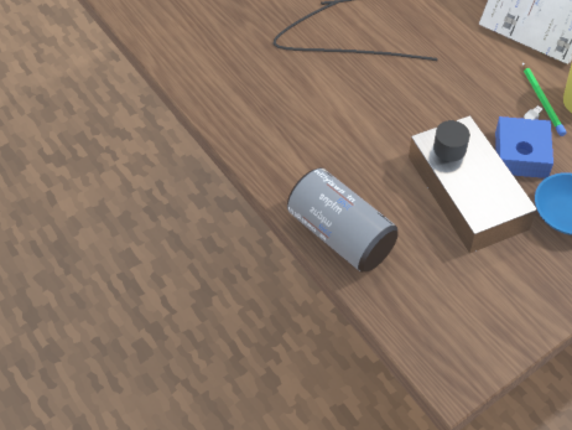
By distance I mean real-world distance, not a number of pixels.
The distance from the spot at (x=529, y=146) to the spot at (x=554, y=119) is 3.0 inches.
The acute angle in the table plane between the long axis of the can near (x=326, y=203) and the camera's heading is 43 degrees.
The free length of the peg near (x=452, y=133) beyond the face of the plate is 1.1 inches.
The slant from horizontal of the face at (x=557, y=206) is 2 degrees.
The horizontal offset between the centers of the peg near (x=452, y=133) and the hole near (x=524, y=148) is 3.8 inches.
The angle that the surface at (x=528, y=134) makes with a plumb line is 90 degrees.
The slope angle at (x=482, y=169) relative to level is 0 degrees.
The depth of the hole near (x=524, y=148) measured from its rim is 0.6 inches.
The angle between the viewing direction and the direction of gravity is 34 degrees.
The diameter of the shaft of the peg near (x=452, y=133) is 1.6 inches.
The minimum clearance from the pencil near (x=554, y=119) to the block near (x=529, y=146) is 0.6 inches.
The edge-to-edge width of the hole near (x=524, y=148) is 0.8 inches.
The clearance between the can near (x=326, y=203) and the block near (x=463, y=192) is 3.0 inches.
